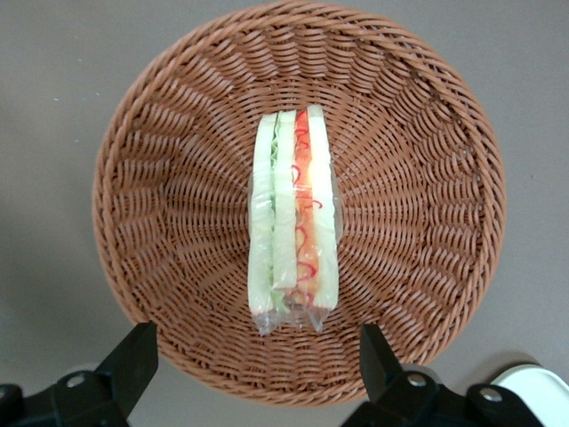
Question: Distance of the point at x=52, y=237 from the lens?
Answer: I'd say 31 cm.

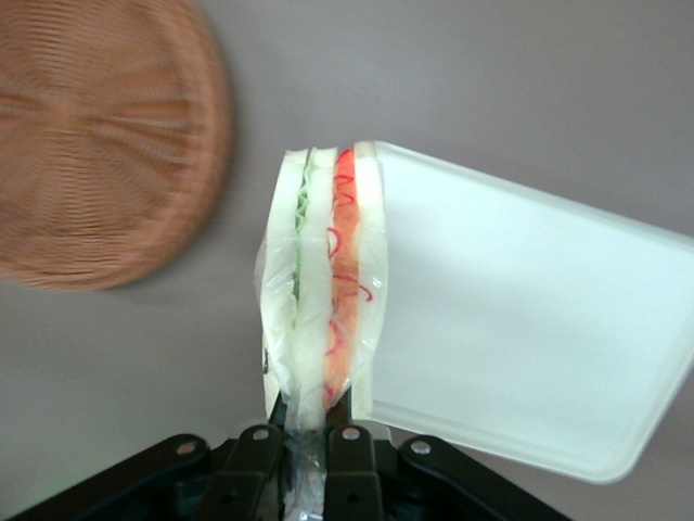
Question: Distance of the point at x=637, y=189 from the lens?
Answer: I'd say 37 cm.

